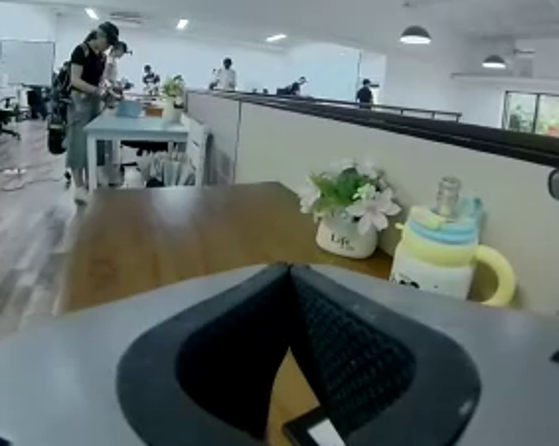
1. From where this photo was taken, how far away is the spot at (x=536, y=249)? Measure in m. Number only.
0.37
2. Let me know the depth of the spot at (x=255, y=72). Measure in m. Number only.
4.90
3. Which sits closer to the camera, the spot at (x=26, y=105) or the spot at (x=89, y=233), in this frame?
spot at (x=89, y=233)
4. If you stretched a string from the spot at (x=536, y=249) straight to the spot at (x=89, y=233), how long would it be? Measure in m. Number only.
0.79
